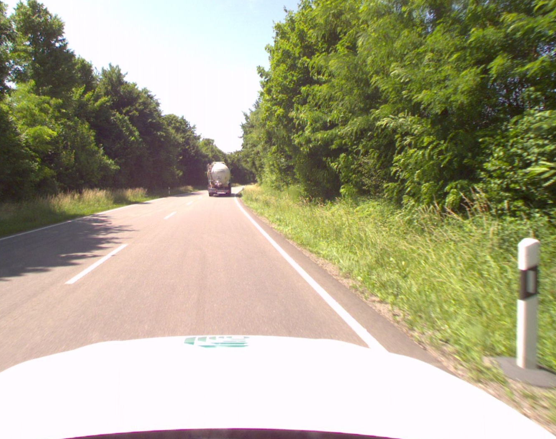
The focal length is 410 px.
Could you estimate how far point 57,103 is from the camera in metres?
26.0

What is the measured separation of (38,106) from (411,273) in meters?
27.1

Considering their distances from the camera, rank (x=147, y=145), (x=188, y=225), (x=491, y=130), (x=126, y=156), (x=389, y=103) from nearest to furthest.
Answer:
(x=491, y=130)
(x=389, y=103)
(x=188, y=225)
(x=126, y=156)
(x=147, y=145)

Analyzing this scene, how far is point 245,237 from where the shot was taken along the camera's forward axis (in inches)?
457

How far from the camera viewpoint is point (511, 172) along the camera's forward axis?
8588 mm

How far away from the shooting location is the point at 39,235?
11389 millimetres

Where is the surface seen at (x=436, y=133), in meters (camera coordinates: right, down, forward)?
(3.71, -2.09, 10.46)

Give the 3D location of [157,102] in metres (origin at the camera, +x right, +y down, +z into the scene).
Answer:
(-19.43, -18.33, 60.91)

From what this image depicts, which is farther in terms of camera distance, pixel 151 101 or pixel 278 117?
pixel 151 101

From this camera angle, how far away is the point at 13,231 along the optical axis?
12.2 metres

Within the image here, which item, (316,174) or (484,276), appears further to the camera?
(316,174)

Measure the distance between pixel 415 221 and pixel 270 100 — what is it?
13045mm

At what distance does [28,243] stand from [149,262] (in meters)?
4.59

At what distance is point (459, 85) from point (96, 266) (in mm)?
7985

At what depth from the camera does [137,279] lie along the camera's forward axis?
634cm

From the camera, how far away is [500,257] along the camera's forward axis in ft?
23.8

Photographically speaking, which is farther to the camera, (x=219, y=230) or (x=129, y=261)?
(x=219, y=230)

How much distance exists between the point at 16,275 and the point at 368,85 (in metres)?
11.2

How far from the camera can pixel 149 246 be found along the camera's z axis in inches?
381

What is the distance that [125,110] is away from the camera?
147ft

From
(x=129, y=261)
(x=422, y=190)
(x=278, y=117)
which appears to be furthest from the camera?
(x=278, y=117)

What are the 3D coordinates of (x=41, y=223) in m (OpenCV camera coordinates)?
(-9.08, 0.22, 14.33)

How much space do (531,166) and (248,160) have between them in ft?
203
